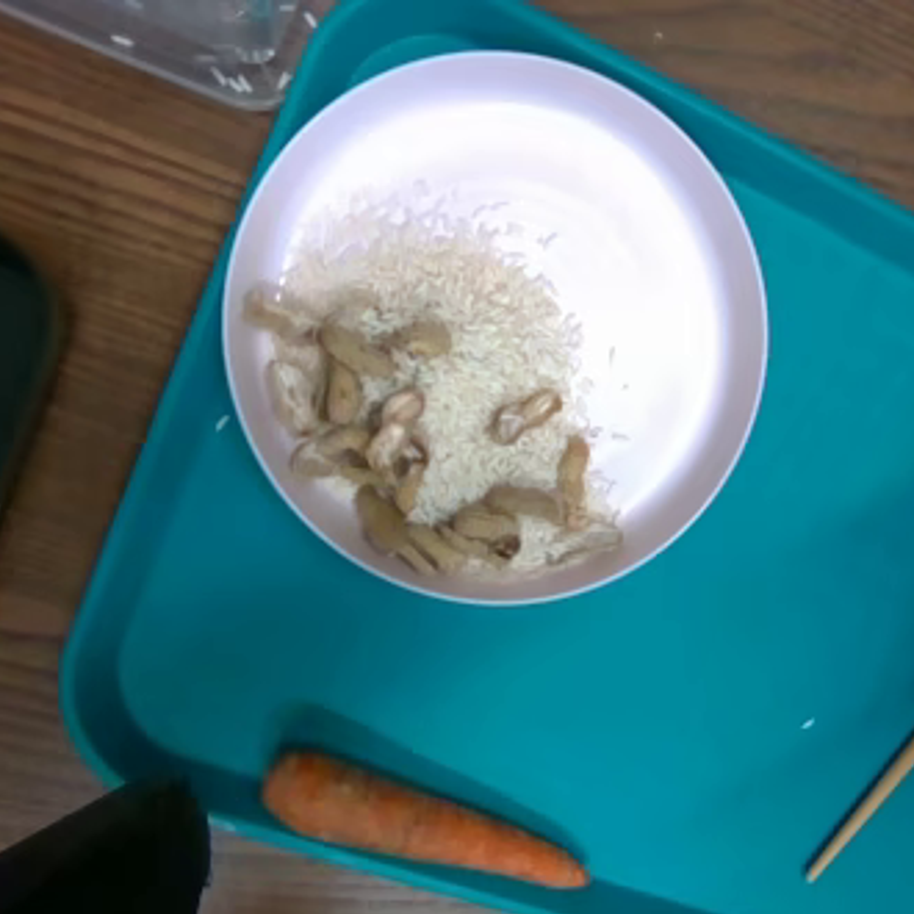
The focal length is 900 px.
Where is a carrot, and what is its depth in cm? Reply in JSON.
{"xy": [333, 801], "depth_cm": 30.9}
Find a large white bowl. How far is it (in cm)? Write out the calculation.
Pixel: (508, 128)
Opposite edges: (495, 54), (495, 602)
Size in pixels = 602 - 54 = 548 px
Actual size ~ 18.4 cm
Distance from the camera = focal length * actual size / size in pixels = 900 * 18.4 / 548 = 30.2 cm
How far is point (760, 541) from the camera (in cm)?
35.7
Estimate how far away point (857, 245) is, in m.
0.350
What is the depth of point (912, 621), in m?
0.377
